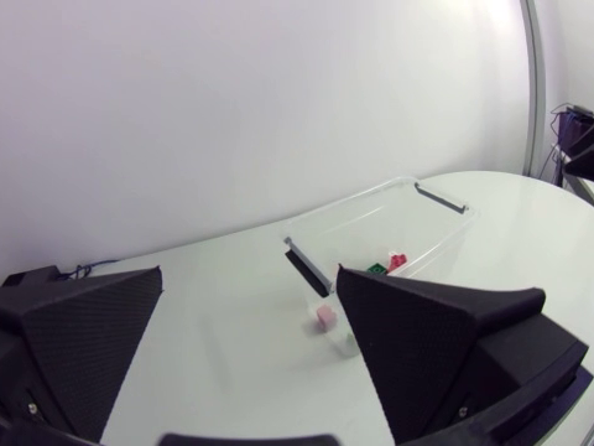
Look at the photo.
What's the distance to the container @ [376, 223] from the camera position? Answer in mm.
510 millimetres
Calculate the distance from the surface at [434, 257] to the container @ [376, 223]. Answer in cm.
18.8 centimetres
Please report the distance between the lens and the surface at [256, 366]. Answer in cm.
40.4 centimetres
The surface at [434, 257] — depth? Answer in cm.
32.9 centimetres
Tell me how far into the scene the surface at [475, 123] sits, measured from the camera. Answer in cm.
88.2 centimetres
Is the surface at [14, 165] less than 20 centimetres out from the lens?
No
